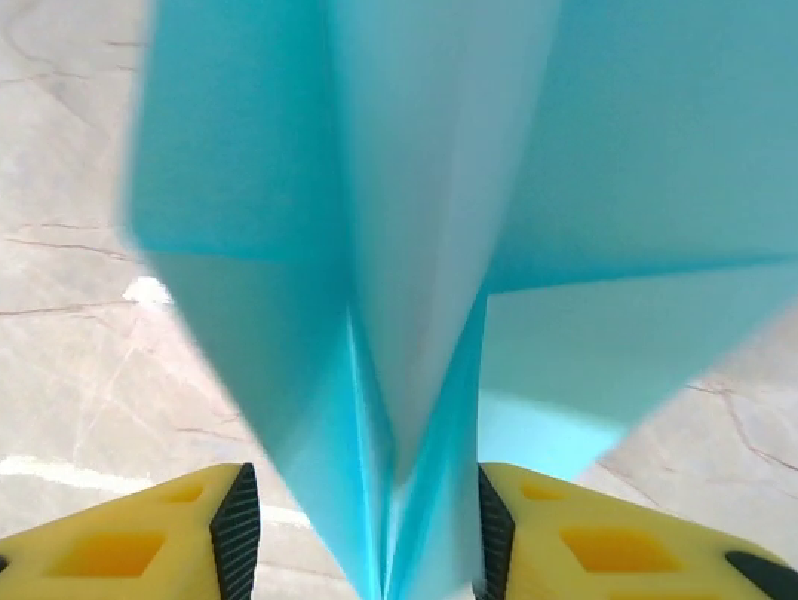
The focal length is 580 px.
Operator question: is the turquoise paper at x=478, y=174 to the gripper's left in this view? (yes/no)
No.
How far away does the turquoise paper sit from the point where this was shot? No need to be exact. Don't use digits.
Four inches.
